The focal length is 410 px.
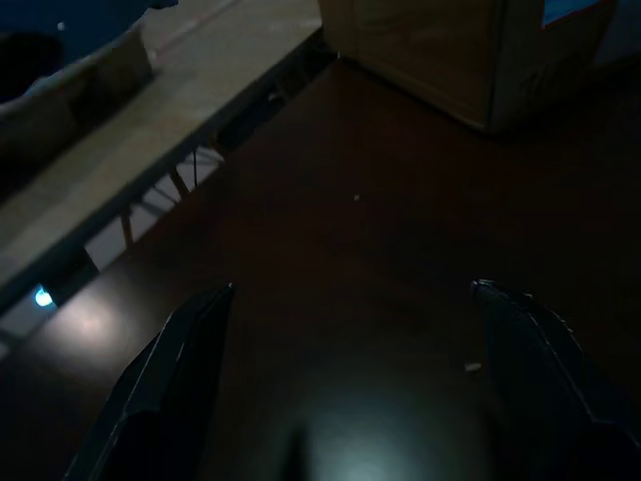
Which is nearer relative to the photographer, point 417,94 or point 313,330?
point 313,330

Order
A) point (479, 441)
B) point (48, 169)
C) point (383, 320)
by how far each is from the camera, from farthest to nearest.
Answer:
point (48, 169), point (383, 320), point (479, 441)

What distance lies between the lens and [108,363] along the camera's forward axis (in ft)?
0.607

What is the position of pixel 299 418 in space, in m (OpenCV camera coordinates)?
(-0.007, 0.066, 0.147)

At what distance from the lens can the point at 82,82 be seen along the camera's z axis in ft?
1.128

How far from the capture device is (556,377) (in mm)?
72

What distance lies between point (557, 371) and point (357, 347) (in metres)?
0.097

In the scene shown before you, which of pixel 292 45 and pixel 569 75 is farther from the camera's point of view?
pixel 292 45

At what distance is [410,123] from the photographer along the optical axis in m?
0.295

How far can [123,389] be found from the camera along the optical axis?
0.068 metres

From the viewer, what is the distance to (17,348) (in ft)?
0.670

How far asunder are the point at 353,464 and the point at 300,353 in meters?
0.047

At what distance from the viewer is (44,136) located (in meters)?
0.327

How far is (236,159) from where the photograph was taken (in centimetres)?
30.8

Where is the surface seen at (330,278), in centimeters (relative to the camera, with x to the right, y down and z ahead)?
(0.5, 2.0, 19.5)

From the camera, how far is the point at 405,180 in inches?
9.58

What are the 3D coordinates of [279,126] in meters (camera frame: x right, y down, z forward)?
(-0.033, -0.090, 0.334)

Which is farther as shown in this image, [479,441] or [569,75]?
[569,75]

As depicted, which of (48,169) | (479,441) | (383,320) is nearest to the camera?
(479,441)

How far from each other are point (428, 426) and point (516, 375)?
60 millimetres

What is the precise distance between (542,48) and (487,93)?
0.038 meters

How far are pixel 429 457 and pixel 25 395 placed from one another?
17.4cm

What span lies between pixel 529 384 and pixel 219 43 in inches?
20.20
